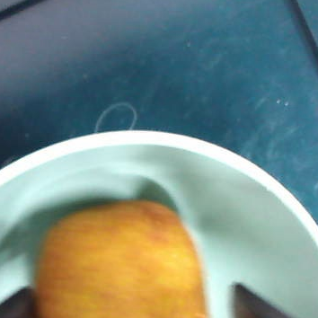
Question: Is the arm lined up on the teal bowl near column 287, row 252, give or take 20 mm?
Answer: no

